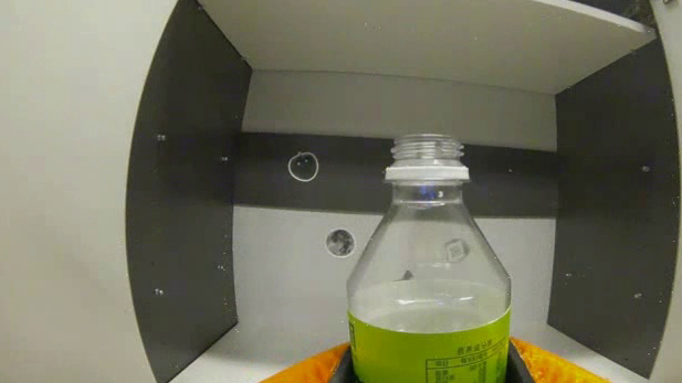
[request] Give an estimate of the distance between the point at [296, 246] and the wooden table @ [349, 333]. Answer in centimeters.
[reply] I can't answer that: there isn't a wooden table in the photo.
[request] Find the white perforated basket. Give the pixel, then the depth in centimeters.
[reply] I can't spot any white perforated basket.
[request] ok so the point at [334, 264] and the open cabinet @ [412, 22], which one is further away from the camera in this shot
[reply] the point at [334, 264]
